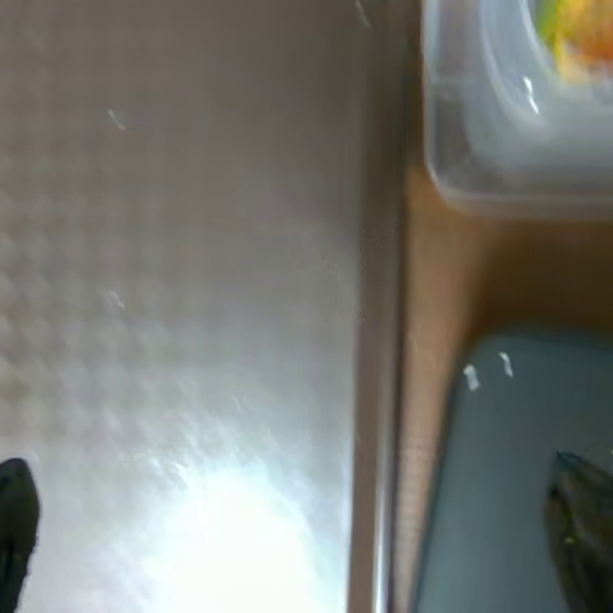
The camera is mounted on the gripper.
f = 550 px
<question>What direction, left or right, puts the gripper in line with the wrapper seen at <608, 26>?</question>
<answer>Right.</answer>
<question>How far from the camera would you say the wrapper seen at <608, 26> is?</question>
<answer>Approximately 0.173 m.</answer>
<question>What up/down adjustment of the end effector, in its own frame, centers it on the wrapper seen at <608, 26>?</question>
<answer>0.079 m up.</answer>
